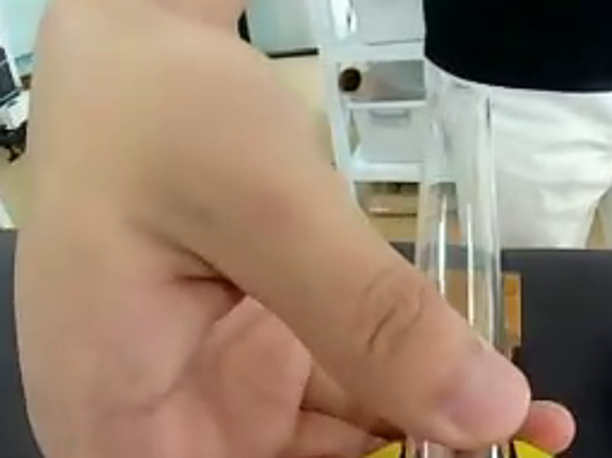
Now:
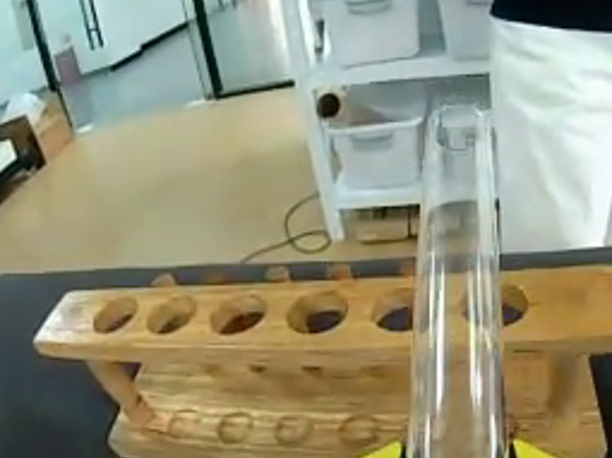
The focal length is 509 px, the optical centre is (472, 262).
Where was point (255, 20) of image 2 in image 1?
out of view
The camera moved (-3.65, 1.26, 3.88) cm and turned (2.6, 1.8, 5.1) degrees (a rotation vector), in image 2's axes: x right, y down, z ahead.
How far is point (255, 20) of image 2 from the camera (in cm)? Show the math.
Match in image 1: out of view, so can't triangulate
Estimated depth ≈ 287.0 cm
